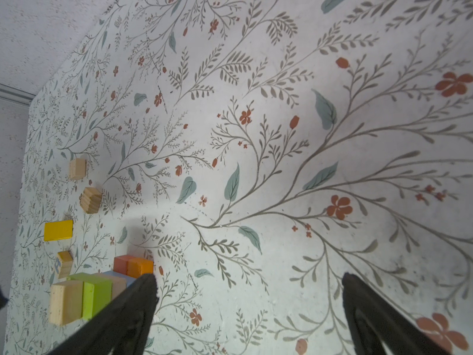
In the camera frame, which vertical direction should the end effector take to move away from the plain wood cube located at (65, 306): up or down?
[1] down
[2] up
2
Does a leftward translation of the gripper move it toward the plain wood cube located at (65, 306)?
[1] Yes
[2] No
1
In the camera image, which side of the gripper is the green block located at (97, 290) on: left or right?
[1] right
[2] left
2
